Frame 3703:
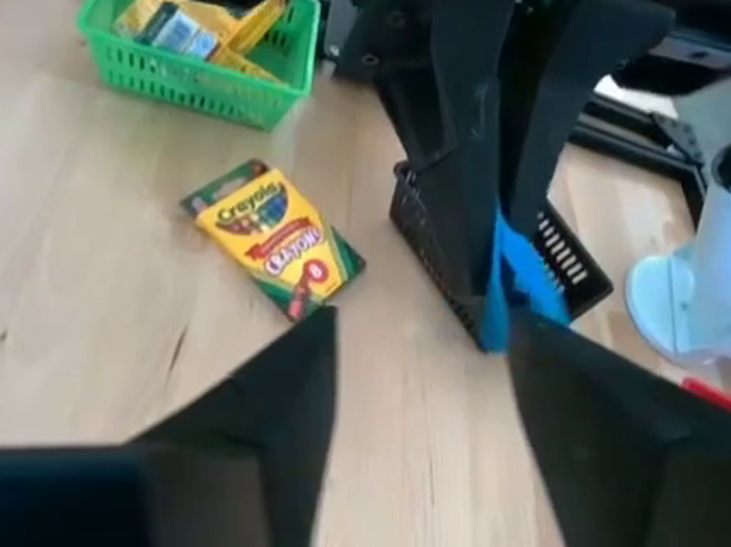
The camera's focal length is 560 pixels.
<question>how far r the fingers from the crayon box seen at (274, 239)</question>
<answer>~27.6 centimetres.</answer>
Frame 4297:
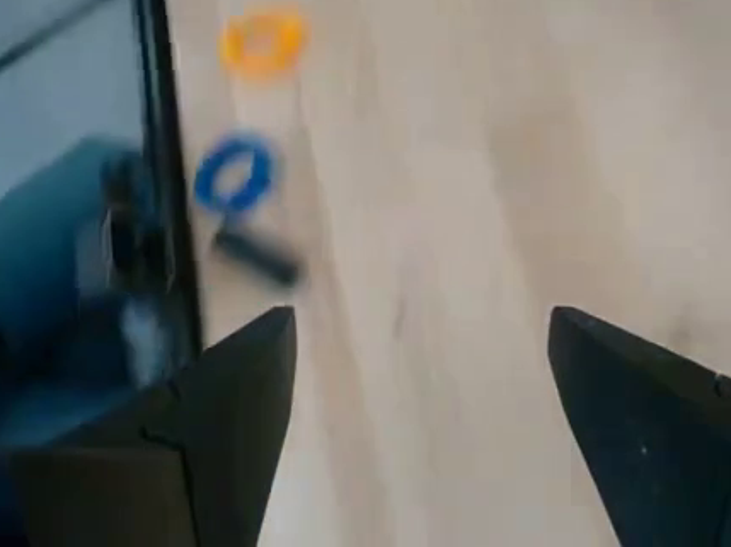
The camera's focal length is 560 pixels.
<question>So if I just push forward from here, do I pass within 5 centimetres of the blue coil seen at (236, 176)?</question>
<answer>No.</answer>
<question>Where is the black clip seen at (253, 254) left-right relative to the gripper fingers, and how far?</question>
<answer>Left by 8.0 centimetres.</answer>
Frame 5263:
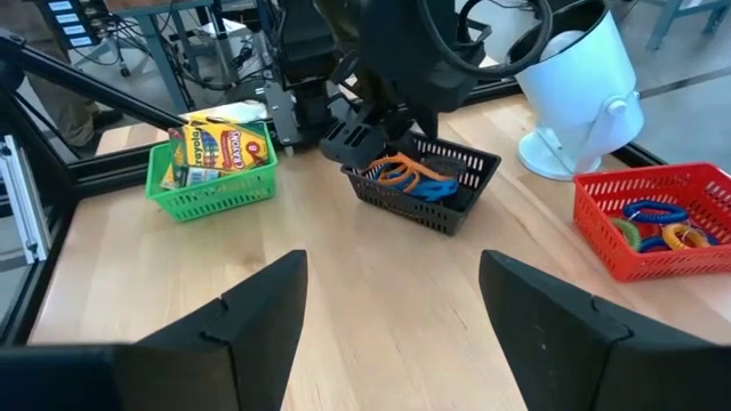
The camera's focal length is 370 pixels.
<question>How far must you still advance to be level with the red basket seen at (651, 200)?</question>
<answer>~28.9 centimetres.</answer>
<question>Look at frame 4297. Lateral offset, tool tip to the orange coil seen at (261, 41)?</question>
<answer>Left by 8.5 centimetres.</answer>
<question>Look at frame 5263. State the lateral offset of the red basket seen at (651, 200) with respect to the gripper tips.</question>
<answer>Right by 30.8 centimetres.</answer>
